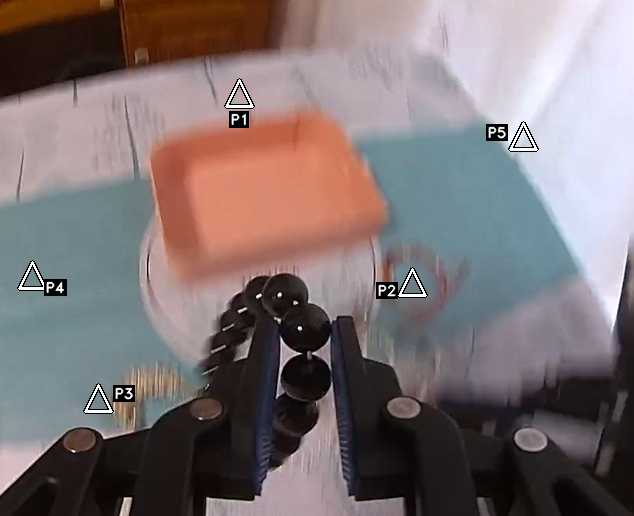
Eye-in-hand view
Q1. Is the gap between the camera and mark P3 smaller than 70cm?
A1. yes

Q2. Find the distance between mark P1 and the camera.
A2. Approximately 45.9cm.

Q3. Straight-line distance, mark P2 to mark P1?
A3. Approximately 29.3cm.

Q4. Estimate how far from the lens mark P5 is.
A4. Mark P5 sits about 45.4cm away.

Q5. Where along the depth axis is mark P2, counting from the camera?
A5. Its depth is about 37.6cm.

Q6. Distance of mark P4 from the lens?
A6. That's 30.6cm.

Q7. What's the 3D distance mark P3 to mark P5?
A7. roughly 52.1cm

